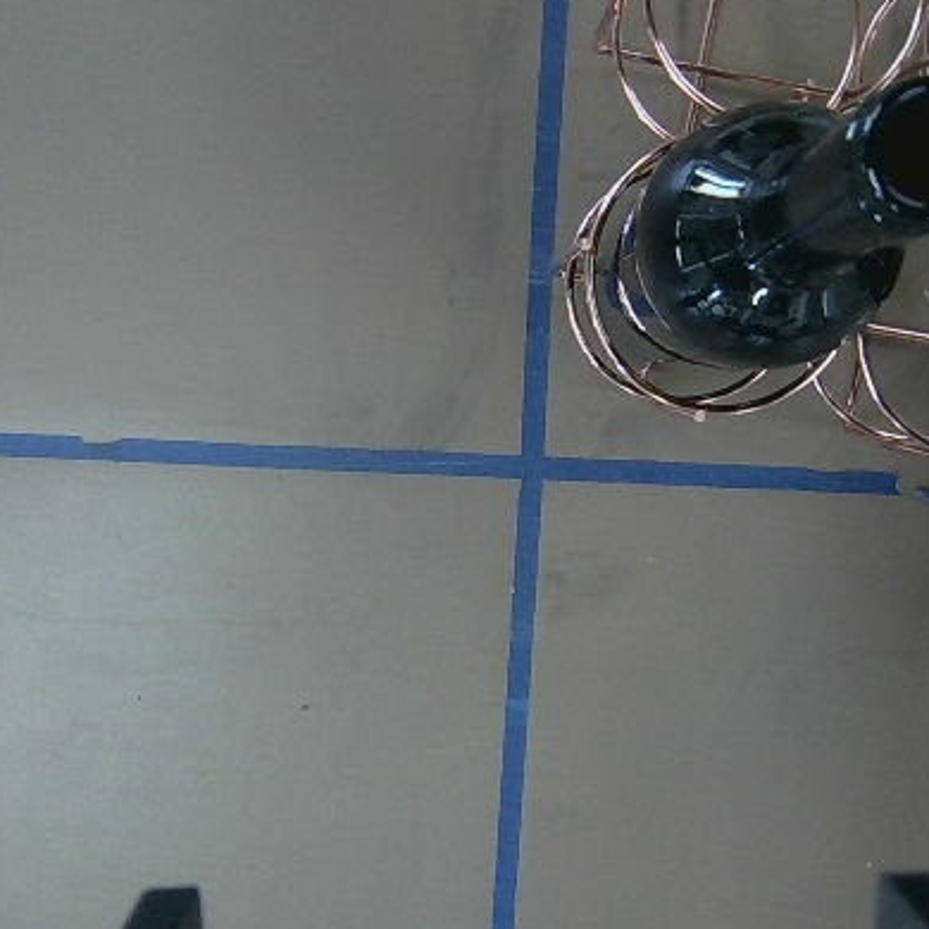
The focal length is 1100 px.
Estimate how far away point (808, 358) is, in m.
0.30
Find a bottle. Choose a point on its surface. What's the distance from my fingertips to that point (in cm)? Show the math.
Where the fingertips would meet: at (534, 904), depth ≈ 16.0 cm
Bottle: at (775, 217), depth ≈ 25.8 cm
Forward = object depth − fingertip depth = 25.8 − 16.0 = 9.8 cm
Right of the fingertips ≈ 6.3 cm
Down from the fingertips ≈ -12.4 cm
Total distance = √(forward² + right² + down²) = √(9.8² + 6.3² + (-12.4)²) = 17.0 cm
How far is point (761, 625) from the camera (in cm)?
47.2
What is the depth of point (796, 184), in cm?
24.1
